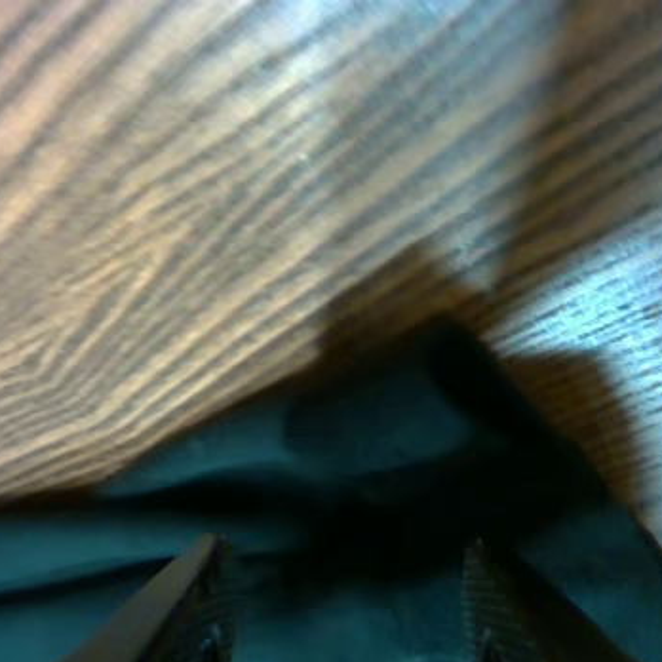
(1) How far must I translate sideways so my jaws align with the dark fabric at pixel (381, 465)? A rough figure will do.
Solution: right 6 millimeters
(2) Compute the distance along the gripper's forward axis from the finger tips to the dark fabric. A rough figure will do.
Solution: about 28 millimeters
